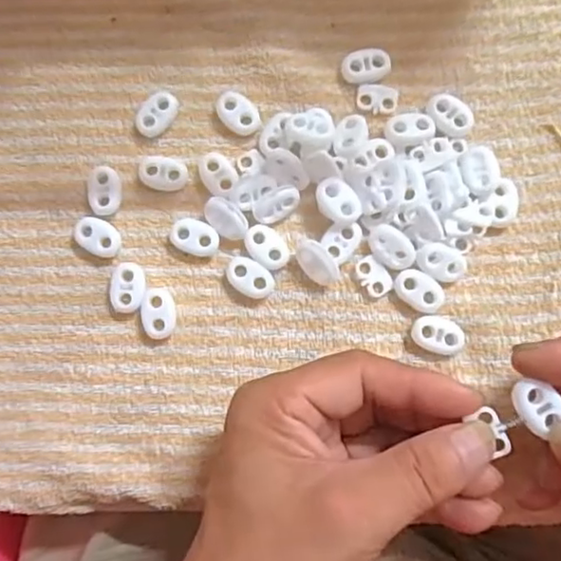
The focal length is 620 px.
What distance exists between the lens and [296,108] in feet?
0.942

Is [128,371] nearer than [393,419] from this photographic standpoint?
No

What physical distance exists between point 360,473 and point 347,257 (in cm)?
10.0

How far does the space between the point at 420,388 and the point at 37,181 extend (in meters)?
0.191

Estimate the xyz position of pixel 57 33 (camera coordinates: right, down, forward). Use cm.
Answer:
(-10.7, -11.9, 28.7)

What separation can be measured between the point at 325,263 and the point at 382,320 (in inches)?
1.48

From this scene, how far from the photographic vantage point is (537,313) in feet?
0.942

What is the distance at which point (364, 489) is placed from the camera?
20.7 cm

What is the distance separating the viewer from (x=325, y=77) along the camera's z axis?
0.287m

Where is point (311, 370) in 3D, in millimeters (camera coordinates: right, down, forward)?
(11, 33, 231)

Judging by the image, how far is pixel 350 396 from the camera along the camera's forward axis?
0.756 ft

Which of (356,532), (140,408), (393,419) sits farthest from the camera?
(140,408)

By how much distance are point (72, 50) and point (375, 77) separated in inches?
5.66

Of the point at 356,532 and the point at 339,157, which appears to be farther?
the point at 339,157

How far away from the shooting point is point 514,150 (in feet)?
0.957

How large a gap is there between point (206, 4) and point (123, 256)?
125 mm

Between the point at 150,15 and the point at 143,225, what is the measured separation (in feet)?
0.331

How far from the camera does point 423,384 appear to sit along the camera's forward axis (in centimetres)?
22.8

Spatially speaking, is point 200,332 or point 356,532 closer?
point 356,532

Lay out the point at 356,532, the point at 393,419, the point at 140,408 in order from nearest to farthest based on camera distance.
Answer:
the point at 356,532, the point at 393,419, the point at 140,408

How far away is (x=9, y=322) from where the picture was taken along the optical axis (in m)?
0.278

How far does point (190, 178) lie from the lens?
0.283 meters

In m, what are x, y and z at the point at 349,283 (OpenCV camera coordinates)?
(0.031, 0.001, 0.284)
